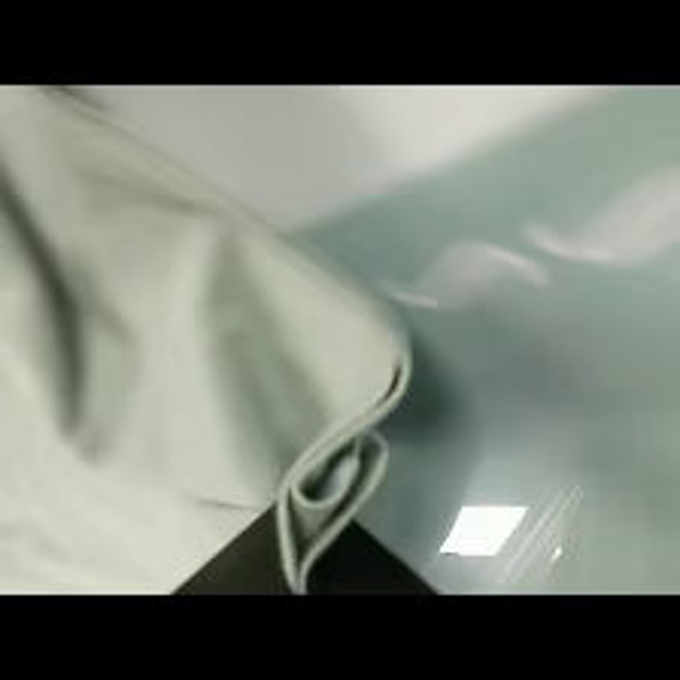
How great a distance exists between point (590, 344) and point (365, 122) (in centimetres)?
6.2

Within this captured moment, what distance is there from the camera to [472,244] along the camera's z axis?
0.141m

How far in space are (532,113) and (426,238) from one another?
0.035m

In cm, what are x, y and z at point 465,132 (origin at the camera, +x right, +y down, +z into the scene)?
(3.1, -4.4, 12.5)

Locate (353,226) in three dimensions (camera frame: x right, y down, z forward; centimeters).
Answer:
(1.3, -3.4, 15.6)

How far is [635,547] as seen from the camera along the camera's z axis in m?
0.153

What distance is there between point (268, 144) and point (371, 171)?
0.026 metres

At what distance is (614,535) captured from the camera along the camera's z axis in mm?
155

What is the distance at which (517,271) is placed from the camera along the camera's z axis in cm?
13.8

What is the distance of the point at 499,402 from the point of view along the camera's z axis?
15.6cm

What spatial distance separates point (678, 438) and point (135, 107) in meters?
0.147

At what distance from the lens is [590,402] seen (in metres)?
0.142

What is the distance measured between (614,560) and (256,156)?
0.122 m

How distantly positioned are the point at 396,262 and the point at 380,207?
13 mm

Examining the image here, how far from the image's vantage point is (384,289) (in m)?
0.161

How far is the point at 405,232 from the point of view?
149 millimetres

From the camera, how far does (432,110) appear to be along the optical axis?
0.127 m

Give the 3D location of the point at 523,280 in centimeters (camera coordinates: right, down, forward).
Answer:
(4.5, -1.9, 13.8)
